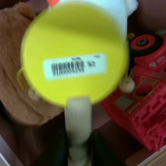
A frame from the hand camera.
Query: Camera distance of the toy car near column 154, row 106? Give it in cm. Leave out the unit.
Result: 11.6
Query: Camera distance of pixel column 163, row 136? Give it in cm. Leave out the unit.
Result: 11.9
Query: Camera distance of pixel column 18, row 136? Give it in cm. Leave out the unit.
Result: 14.0
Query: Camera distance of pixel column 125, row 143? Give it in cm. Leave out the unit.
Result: 15.2
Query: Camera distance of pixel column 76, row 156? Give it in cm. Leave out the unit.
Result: 8.4
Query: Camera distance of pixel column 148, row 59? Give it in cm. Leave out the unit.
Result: 13.4
